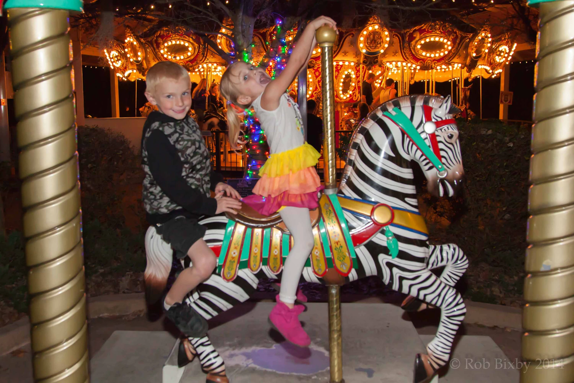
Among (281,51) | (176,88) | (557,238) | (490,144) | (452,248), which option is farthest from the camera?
(281,51)

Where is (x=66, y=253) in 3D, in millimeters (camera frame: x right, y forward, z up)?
(-474, 1033, -133)

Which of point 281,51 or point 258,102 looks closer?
point 258,102

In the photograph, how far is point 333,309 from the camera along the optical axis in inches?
104

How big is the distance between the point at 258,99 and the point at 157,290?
46.2 inches

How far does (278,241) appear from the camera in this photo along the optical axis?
257cm

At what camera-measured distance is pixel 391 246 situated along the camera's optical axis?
8.42 feet

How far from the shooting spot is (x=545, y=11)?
3.42 feet

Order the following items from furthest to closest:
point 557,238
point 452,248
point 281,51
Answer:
1. point 281,51
2. point 452,248
3. point 557,238

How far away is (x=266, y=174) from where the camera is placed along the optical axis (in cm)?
246

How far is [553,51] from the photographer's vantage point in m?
1.02

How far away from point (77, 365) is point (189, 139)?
155 cm

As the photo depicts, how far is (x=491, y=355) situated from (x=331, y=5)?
28.3ft

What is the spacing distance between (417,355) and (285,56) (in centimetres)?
536

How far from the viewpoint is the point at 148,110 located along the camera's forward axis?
46.6 feet

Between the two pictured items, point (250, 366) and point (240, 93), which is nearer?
point (240, 93)

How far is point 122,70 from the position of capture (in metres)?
11.3

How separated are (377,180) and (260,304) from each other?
1835mm

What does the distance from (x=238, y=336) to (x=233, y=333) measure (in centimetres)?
7

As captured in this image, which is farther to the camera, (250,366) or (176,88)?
(250,366)

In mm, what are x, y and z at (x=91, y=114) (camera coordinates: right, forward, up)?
(-7991, 19656, 3142)

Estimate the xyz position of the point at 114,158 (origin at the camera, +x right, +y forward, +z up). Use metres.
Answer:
(-2.06, 5.71, 0.40)

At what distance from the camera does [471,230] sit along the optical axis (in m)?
5.07
